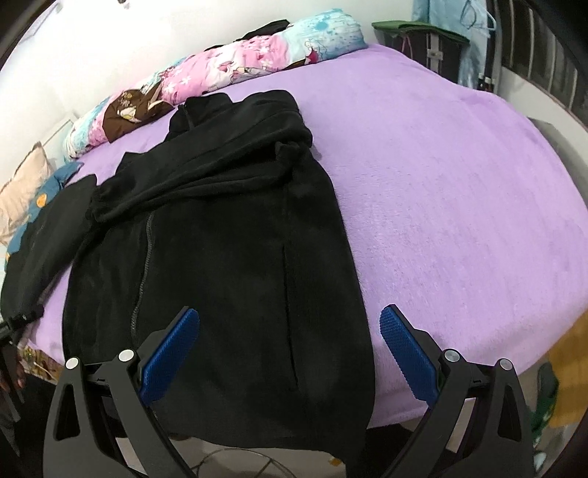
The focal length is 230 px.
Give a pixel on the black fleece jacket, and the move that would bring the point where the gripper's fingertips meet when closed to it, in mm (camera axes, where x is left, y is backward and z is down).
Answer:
(221, 257), offset (76, -108, -23)

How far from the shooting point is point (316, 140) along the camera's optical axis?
0.343 metres

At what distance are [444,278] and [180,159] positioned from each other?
42.1cm

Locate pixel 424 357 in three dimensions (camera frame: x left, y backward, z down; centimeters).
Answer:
(-5.0, -6.6, 4.2)

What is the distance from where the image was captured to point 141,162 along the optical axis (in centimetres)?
38.4

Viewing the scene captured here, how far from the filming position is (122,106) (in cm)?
71.2

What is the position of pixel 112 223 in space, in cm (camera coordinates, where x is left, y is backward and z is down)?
(33.5, -32.8, -4.2)

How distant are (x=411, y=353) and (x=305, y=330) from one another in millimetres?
115

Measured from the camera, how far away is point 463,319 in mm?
148

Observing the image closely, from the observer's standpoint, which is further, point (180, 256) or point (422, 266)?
point (180, 256)

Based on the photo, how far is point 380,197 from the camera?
0.245 meters

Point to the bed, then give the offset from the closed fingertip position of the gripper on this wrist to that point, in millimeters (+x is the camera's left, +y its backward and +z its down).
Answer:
(459,191), offset (-206, -84, -102)

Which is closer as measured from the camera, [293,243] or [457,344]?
[457,344]

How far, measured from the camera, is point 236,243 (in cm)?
24.3

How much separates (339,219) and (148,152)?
1.448ft

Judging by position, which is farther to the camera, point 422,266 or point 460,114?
point 460,114

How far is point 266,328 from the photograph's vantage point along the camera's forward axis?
0.614 feet

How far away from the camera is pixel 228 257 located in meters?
0.234

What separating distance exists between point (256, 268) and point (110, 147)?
3.571 ft
